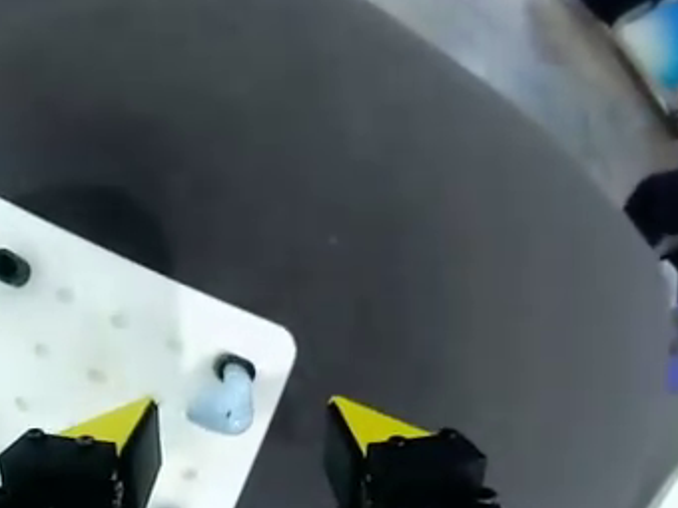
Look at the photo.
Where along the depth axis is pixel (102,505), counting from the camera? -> approx. 0.057 m
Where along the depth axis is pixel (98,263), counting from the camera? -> approx. 0.118 m
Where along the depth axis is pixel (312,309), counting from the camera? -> approx. 0.154 m
